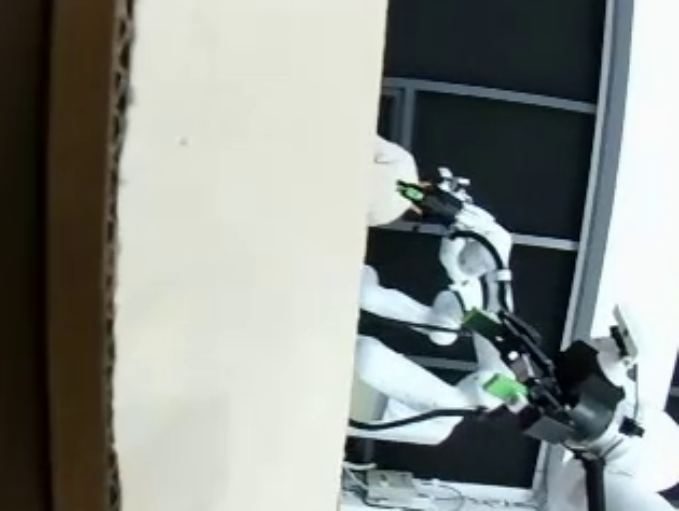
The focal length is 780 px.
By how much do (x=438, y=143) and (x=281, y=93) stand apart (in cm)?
478.8

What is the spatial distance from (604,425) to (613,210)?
419.8cm

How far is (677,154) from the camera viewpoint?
457.9cm

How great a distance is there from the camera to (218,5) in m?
0.117

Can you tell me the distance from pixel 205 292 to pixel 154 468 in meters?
0.030

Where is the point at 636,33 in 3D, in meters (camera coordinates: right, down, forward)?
(1.806, -1.378, 4.411)

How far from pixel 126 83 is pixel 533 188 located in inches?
196.00

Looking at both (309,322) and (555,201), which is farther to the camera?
(555,201)

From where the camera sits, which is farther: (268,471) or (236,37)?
(268,471)

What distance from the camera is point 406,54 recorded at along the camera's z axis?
15.459 ft

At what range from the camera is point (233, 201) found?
0.423 ft

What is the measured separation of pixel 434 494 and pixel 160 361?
5450 mm

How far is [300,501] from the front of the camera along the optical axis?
19.5 centimetres

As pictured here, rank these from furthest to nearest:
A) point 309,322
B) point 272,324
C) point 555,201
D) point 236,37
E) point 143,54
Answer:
1. point 555,201
2. point 309,322
3. point 272,324
4. point 236,37
5. point 143,54

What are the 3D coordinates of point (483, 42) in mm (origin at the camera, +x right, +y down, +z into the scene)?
(900, -1327, 4681)

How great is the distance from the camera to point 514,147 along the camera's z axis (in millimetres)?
4830

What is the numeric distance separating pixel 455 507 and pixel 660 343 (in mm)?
1822

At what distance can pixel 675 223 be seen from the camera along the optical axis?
468.5 cm

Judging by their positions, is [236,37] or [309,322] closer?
[236,37]

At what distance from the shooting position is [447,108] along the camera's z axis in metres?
4.784

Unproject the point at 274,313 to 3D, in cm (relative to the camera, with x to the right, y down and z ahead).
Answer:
(-1.3, 1.2, 15.6)

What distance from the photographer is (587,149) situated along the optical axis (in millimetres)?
4808

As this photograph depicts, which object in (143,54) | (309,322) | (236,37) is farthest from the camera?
(309,322)
